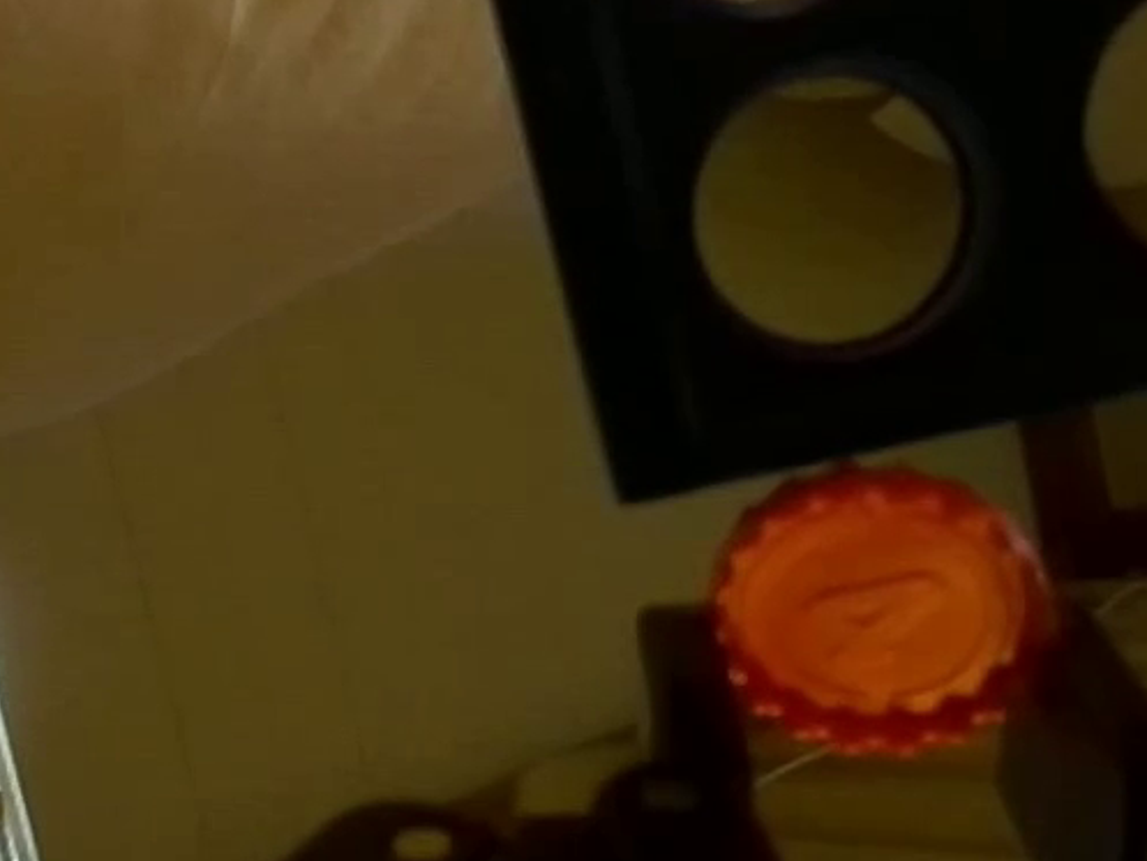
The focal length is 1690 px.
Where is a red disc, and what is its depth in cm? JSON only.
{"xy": [882, 612], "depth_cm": 15.6}
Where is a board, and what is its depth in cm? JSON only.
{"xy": [1023, 176], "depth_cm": 14.7}
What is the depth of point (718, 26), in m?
0.147
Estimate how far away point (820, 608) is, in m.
0.156
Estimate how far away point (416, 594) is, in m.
1.550
